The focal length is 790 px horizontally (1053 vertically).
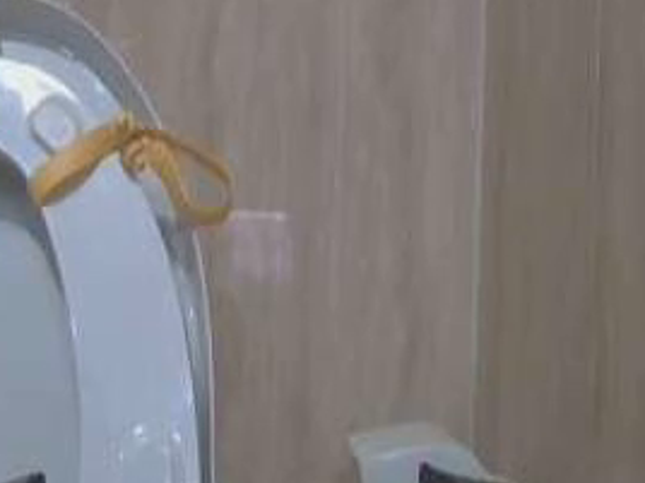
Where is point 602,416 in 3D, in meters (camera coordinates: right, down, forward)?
(0.203, 0.097, 0.609)

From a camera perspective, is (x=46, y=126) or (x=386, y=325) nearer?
(x=46, y=126)

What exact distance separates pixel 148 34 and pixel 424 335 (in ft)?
1.283

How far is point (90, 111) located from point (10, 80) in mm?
68

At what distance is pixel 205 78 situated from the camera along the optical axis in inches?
33.70

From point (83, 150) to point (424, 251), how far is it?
0.429 metres

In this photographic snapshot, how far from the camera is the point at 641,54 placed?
59.1 centimetres

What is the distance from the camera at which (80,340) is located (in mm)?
518

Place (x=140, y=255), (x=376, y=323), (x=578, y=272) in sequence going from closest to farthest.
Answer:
1. (x=140, y=255)
2. (x=578, y=272)
3. (x=376, y=323)

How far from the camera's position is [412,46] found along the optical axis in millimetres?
890

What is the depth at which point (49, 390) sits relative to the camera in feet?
1.840

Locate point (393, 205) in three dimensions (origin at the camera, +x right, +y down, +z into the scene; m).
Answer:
(0.073, -0.030, 0.873)

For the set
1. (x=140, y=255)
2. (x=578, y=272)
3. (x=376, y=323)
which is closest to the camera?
(x=140, y=255)

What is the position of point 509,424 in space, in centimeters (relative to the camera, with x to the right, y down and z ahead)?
(17.5, 13.2, 78.1)

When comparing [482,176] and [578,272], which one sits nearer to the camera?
[578,272]

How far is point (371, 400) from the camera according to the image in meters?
0.851

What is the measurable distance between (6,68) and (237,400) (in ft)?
1.223

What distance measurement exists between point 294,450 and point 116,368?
0.355m

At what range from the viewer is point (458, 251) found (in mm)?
877

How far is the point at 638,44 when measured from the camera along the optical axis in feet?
1.953

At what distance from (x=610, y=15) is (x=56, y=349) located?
46.8cm

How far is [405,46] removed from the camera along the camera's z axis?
88.9 centimetres

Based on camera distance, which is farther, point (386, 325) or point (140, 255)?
point (386, 325)
